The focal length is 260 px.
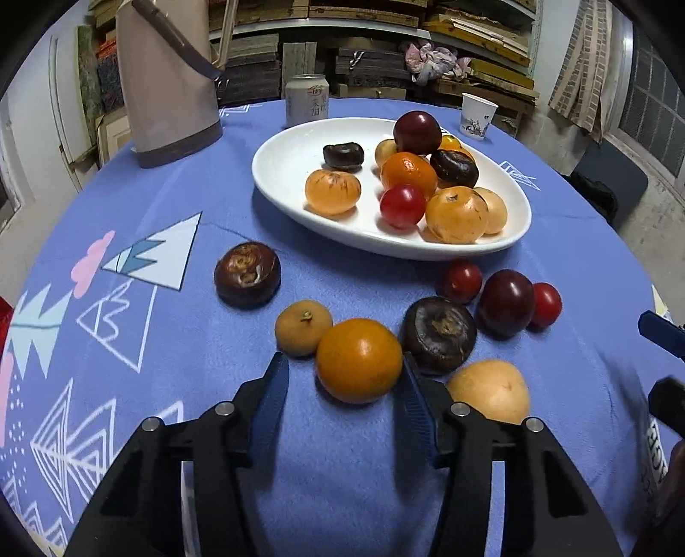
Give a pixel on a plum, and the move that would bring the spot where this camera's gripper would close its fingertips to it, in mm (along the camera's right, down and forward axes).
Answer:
(506, 302), offset (92, -29, -2)

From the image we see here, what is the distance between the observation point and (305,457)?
101 millimetres

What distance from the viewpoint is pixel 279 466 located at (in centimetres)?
9.8

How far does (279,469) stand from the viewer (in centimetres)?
9.7

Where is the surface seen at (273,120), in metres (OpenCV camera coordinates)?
(-0.121, -0.296, 0.375)

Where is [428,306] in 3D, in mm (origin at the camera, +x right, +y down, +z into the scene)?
(44, 8, 130)

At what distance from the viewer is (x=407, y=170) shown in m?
0.18

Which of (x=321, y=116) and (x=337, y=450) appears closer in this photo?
(x=337, y=450)

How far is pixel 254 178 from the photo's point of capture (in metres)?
0.17

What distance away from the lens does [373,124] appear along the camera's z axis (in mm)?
288

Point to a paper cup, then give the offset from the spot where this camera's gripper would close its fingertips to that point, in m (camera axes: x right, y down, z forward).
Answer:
(478, 116), offset (0.249, -0.359, 0.230)

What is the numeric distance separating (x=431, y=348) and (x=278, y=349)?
7.7 centimetres

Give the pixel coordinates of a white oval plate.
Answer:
[296, 150]

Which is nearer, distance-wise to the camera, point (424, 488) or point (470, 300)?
point (424, 488)

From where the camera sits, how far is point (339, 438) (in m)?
0.11

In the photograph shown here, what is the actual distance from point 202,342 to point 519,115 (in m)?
1.95

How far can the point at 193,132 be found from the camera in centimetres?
29.0

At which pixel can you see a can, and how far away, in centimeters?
(306,101), 29.6 centimeters

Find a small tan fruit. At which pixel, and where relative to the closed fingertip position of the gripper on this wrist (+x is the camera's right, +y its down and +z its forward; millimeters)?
(303, 328), offset (-18, -18, -12)

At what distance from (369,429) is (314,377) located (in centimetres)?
3.7

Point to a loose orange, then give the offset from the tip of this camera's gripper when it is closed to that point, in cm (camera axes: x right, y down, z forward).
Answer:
(358, 360), offset (0.6, -0.9, -3.3)

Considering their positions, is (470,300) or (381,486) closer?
(381,486)

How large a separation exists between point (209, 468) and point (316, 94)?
402 mm
